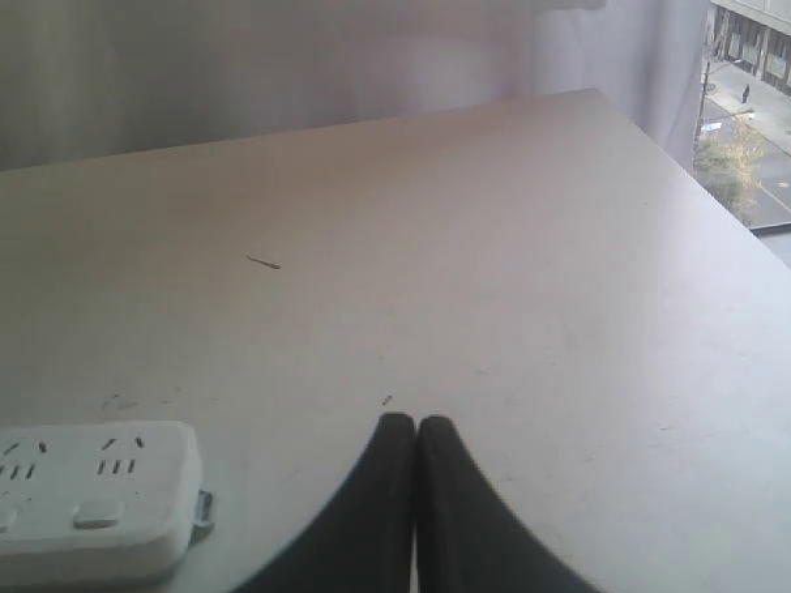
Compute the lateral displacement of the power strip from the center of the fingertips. Left by 135 mm.
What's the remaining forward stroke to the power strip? Approximately 132 mm.
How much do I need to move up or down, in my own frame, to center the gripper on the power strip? Down by 112 mm.
